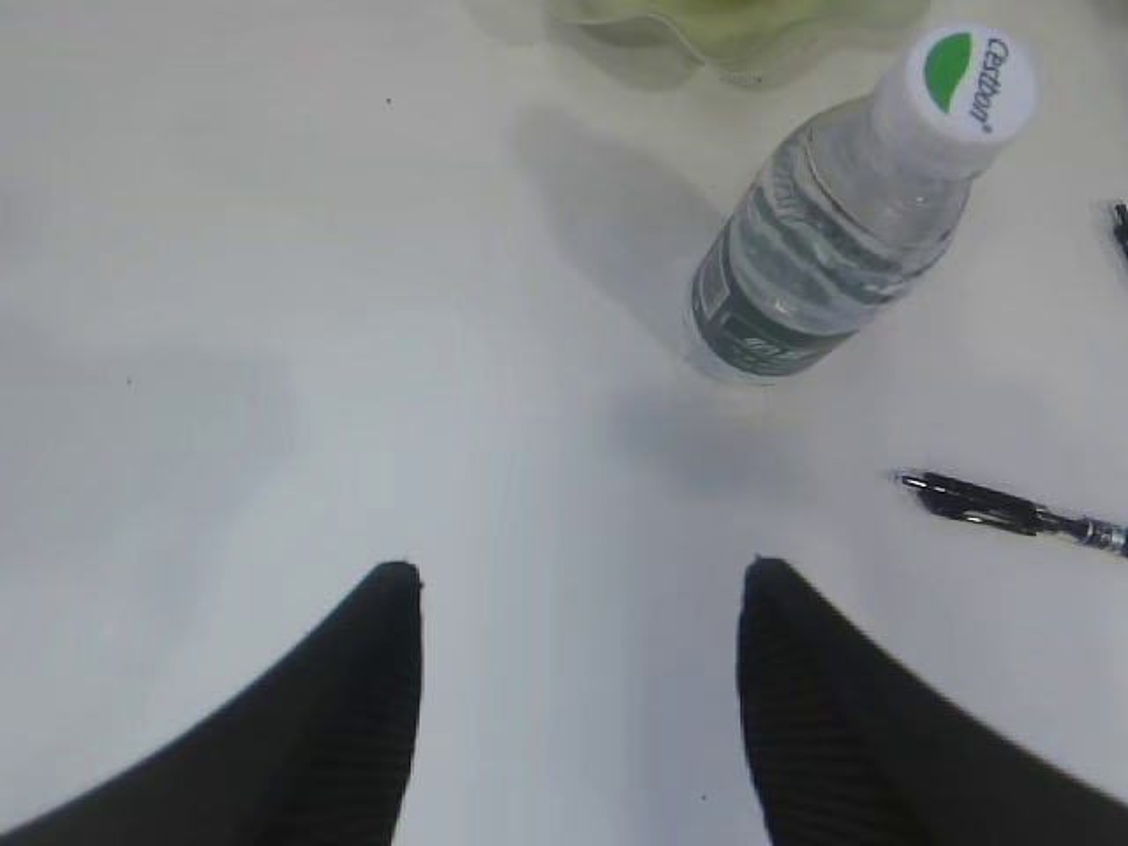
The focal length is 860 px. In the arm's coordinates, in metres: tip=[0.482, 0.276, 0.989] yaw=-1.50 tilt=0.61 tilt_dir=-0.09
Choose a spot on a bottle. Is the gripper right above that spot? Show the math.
Bottle: pixel (852, 210)
Where the gripper would land: (507, 609)
Gap right in the picture ≈ 0.082 m
Gap up in the picture ≈ 0.103 m
Picture right, in the arm's axes = (cos(yaw), sin(yaw)) = (cos(-1.50), sin(-1.50)) = (0.071, -0.997)
Picture up, in the arm's axes = (-sin(yaw), cos(yaw)) = (0.997, 0.071)
Move = gap right × picture right + gap up × picture up = 0.082 × (0.071, -0.997) + 0.103 × (0.997, 0.071) = (0.109, -0.074) m
Goal = tip + move = (0.482, 0.276) + (0.109, -0.074) = (0.591, 0.202) m
Distance to move = √(0.109² + (-0.074)²) = 0.132 m
Lined up (within 0.02 m)? 0.132 ≥ 0.02, so no
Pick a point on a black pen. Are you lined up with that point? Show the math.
Black pen: pixel (949, 497)
Where the gripper would land: (507, 609)
Gap right in the picture ≈ 0.175 m
Gap up in the picture ≈ 0.045 m
Picture right, in the arm's axes = (cos(yaw), sin(yaw)) = (cos(-1.50), sin(-1.50)) = (0.071, -0.997)
Picture up, in the arm's axes = (-sin(yaw), cos(yaw)) = (0.997, 0.071)
Move = gap right × picture right + gap up × picture up = 0.175 × (0.071, -0.997) + 0.045 × (0.997, 0.071) = (0.057, -0.171) m
Goal = tip + move = (0.482, 0.276) + (0.057, -0.171) = (0.539, 0.105) m
Distance to move = √(0.057² + (-0.171)²) = 0.180 m
Lined up (within 0.02 m)? 0.180 ≥ 0.02, so no
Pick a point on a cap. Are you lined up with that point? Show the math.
Cap: pixel (954, 101)
Where the gripper would land: (507, 609)
Gap right in the picture ≈ 0.086 m
Gap up in the picture ≈ 0.110 m
Picture right, in the arm's axes = (cos(yaw), sin(yaw)) = (cos(-1.50), sin(-1.50)) = (0.071, -0.997)
Picture up, in the arm's axes = (-sin(yaw), cos(yaw)) = (0.997, 0.071)
Move = gap right × picture right + gap up × picture up = 0.086 × (0.071, -0.997) + 0.110 × (0.997, 0.071) = (0.116, -0.078) m
Goal = tip + move = (0.482, 0.276) + (0.116, -0.078) = (0.598, 0.198) m
Distance to move = √(0.116² + (-0.078)²) = 0.140 m
Lined up (within 0.02 m)? 0.140 ≥ 0.02, so no
